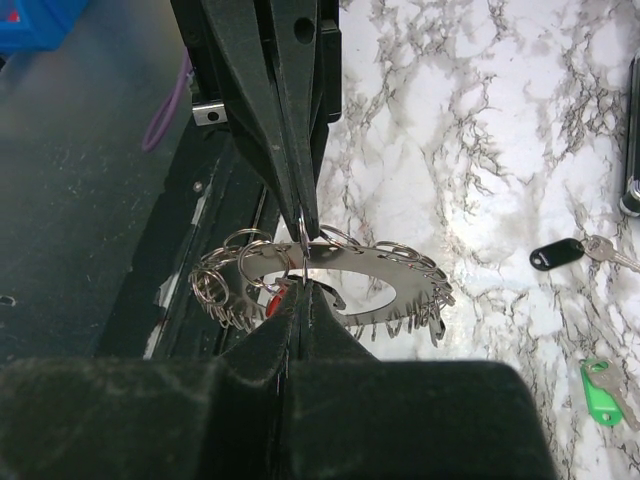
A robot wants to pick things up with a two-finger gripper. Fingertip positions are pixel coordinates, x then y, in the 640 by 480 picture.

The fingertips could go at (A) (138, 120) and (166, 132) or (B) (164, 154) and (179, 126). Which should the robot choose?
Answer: B

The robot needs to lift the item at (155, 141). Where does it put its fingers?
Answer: [[151, 134], [183, 146]]

